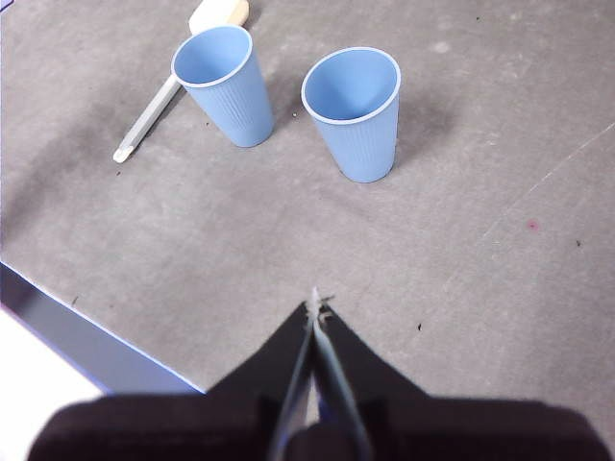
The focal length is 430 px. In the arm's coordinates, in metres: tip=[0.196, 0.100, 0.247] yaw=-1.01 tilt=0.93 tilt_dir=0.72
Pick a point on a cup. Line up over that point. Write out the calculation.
Cup: pixel (214, 64)
Spot straight below the gripper: (372, 421)
Offset right in the picture ≈ -0.137 m
Offset up in the picture ≈ 0.331 m
Picture right, in the arm's axes = (cos(yaw), sin(yaw)) = (cos(-1.01), sin(-1.01)) = (0.532, -0.847)
Picture up, in the arm's axes = (-sin(yaw), cos(yaw)) = (0.847, 0.532)
Move = offset right × picture right + offset up × picture up = -0.137 × (0.532, -0.847) + 0.331 × (0.847, 0.532) = (0.207, 0.292) m
New position = tip + move = (0.196, 0.100) + (0.207, 0.292) = (0.403, 0.392) m
Distance to move = √(0.207² + 0.292²) = 0.358 m
Already lined up (within 0.02 m)? 0.358 ≥ 0.02, so no
